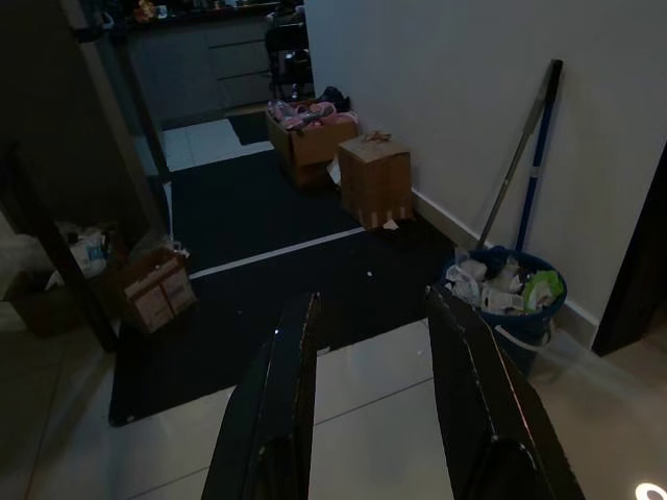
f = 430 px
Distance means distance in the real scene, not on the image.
point <361, 408> to point <271, 403> dist:
108.8 cm
point <400, 213> to point <558, 378> dist:
89.4 cm
point <554, 135> to point <491, 422> dist:
120.1 cm
sensor-to-point <271, 403> distance:
7.0 cm
distant one of point <491, 422>, point <361, 408>:
point <361, 408>
nearer to lens (point <400, 213> / point <558, 378>):
point <558, 378>
